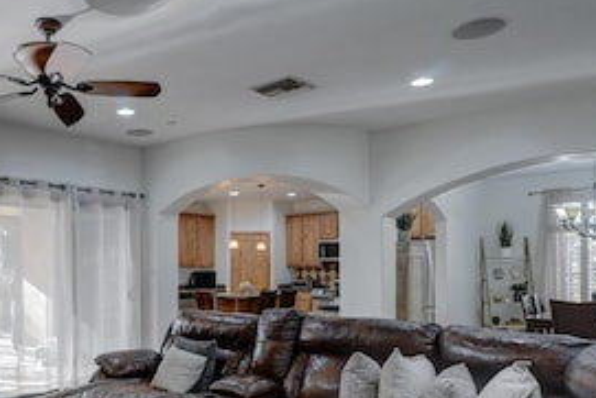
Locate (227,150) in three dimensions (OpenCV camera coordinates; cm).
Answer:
(-77, -47, 569)

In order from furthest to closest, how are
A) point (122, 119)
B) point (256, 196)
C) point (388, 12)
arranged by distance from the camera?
point (256, 196) → point (122, 119) → point (388, 12)

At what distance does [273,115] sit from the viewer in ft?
17.3

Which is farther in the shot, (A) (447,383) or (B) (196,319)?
(B) (196,319)

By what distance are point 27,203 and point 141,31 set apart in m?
2.62

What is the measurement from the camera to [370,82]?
14.5ft

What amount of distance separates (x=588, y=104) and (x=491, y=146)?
0.70 m

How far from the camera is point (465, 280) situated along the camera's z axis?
8742 mm

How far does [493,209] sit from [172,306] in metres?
5.53

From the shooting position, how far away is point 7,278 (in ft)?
15.3

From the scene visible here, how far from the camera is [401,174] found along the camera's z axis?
5784 millimetres

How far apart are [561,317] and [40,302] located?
5055 millimetres

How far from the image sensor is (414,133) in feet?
19.0

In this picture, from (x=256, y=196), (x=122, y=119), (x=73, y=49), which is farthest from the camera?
(x=256, y=196)

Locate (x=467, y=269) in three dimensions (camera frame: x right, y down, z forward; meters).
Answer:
(2.36, 1.12, 8.88)

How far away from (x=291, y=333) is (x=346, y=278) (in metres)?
2.23

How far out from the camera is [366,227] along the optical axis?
584 centimetres

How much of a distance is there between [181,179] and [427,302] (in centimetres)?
471

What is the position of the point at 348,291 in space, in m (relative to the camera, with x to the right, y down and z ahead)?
(0.46, 0.99, 5.91)

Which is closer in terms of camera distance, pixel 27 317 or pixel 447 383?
pixel 447 383

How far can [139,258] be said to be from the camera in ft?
19.7

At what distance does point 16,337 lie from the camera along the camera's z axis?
15.4 feet

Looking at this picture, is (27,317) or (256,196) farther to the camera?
(256,196)
